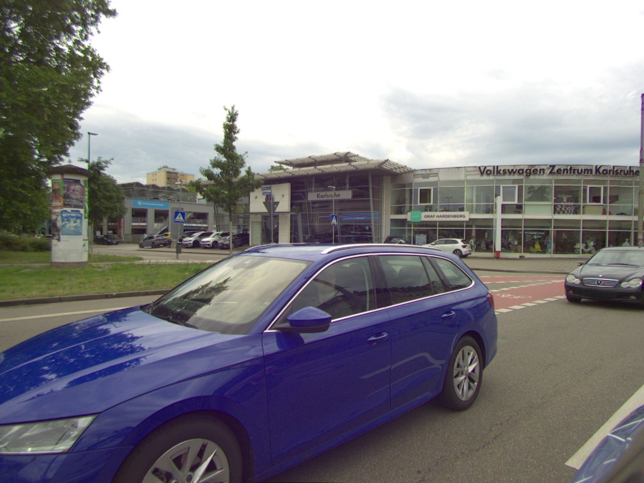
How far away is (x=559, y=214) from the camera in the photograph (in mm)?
32735

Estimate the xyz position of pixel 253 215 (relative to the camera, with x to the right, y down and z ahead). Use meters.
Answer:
(-7.26, -2.62, 41.77)

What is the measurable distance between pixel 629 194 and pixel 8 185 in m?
45.3

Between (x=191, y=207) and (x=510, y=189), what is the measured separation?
56565mm

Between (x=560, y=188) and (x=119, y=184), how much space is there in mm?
66334

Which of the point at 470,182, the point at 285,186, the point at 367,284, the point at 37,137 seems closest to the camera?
the point at 367,284

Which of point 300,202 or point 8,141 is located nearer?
point 8,141

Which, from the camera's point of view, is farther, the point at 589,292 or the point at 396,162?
the point at 396,162

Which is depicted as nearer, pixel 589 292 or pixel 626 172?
pixel 589 292

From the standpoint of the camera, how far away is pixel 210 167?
17035 millimetres

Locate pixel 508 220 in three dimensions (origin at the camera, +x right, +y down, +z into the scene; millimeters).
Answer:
(15586, -1712, 34444)

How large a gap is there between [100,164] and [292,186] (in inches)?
842

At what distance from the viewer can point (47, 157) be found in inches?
925

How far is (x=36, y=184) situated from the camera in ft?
76.8

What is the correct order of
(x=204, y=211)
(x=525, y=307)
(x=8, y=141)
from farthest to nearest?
(x=204, y=211)
(x=8, y=141)
(x=525, y=307)

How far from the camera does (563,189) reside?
110ft

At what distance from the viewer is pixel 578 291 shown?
32.8 ft

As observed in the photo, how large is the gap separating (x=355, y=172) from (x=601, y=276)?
2735 centimetres

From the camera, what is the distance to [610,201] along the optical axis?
3287 cm

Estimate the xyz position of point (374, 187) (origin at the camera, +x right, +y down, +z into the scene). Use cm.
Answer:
(491, -489, 3791)

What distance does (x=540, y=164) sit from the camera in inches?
1289

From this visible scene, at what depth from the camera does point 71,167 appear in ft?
53.0

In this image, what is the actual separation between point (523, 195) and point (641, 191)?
28.5 ft
